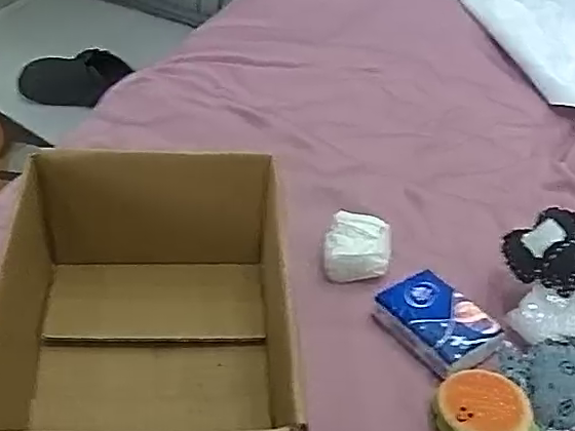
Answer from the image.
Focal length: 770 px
If fog creeps into the image from the top edge, which of the blue-grey plush at <560, 385> or the white wad is swallowed first?
[a] the white wad
[b] the blue-grey plush
[a]
If the image is turned a quarter turn counterclockwise, does the blue-grey plush at <560, 385> end up lower or higher than the white wad?
[a] higher
[b] lower
[a]
From the camera's spot, on which side of the blue-grey plush at <560, 385> should I tell someone to look for the blue tissue pack, right or left?
[a] left
[b] right
[a]
Scanning this photo from top to bottom, which do you reach first, the blue-grey plush at <560, 385> or the white wad?
[a] the white wad
[b] the blue-grey plush
[a]
Taking x to grow rightward, would the offset dx = x_object - x_centre for the burger plush at <485, 416> be negative or positive?
[a] negative
[b] positive
[b]
